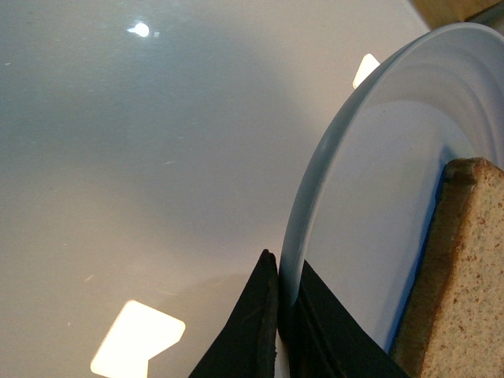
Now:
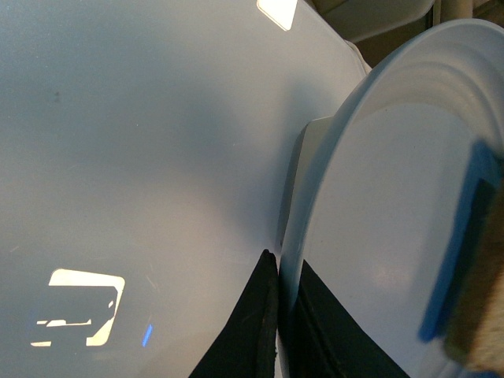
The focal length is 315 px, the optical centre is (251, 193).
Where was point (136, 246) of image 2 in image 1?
hidden
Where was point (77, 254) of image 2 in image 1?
hidden
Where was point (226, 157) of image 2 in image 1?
hidden
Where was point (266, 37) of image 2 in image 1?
hidden
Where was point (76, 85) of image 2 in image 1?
hidden
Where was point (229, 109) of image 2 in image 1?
hidden
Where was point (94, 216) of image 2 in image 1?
hidden
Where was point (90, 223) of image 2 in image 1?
hidden
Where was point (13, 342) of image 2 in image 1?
out of view
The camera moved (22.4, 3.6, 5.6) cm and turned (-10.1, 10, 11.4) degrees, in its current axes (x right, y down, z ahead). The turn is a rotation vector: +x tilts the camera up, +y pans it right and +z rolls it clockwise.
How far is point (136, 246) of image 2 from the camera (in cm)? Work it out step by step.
Same point in image 1: hidden, so can't triangulate
Estimated depth: about 36.1 cm
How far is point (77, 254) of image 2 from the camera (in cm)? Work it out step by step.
Same point in image 1: hidden, so can't triangulate
Estimated depth: about 32.2 cm
